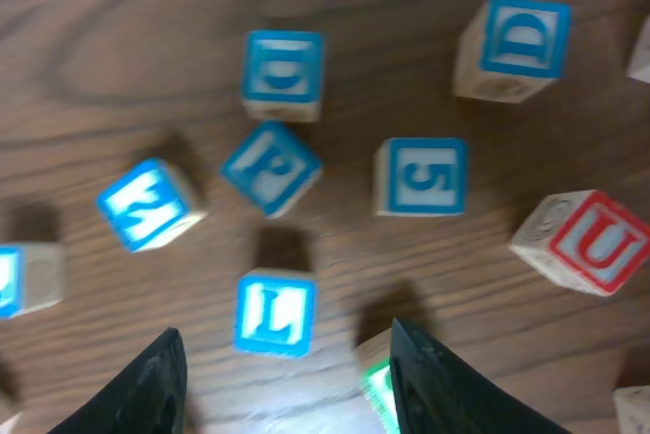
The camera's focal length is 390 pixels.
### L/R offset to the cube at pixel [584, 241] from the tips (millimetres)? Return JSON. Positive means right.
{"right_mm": 117}

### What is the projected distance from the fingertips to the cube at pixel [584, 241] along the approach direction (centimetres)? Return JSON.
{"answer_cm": 5.9}

